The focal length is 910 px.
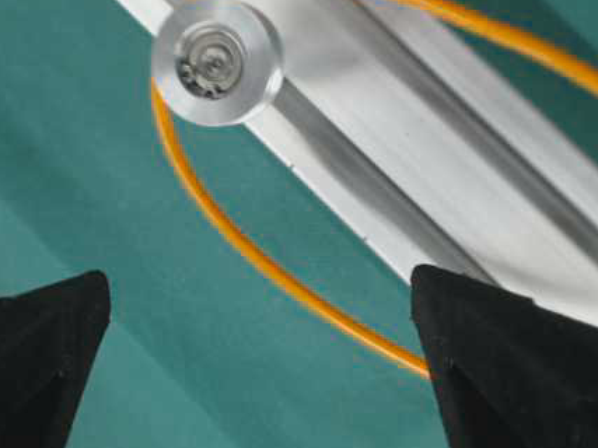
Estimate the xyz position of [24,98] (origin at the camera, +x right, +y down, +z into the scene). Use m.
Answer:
(-0.094, -0.043, 0.309)

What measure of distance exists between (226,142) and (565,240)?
11.0 cm

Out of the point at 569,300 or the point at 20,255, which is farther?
the point at 20,255

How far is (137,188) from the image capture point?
0.998ft

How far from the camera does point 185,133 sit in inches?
11.70

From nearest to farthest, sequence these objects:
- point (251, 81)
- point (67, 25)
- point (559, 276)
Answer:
point (251, 81) → point (559, 276) → point (67, 25)

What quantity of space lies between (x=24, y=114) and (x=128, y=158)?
0.041 m

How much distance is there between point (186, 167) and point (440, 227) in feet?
0.241

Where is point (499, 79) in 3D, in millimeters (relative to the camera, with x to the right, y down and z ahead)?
(53, -38, 245)

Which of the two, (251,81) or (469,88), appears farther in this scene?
(469,88)

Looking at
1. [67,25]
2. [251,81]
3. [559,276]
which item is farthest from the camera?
[67,25]

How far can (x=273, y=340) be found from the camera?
300mm

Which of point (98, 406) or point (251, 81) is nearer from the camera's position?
point (251, 81)

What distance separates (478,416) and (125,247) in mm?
197

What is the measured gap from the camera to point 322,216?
0.290 m

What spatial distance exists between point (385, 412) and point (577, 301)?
78mm

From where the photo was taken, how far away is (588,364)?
9.6cm

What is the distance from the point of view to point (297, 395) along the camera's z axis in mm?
301

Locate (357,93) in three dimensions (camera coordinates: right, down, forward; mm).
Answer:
(16, -36, 254)

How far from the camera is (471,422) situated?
0.131 meters

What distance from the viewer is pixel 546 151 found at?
0.803 feet

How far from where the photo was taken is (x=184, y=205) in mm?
301

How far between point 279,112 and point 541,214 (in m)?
0.078
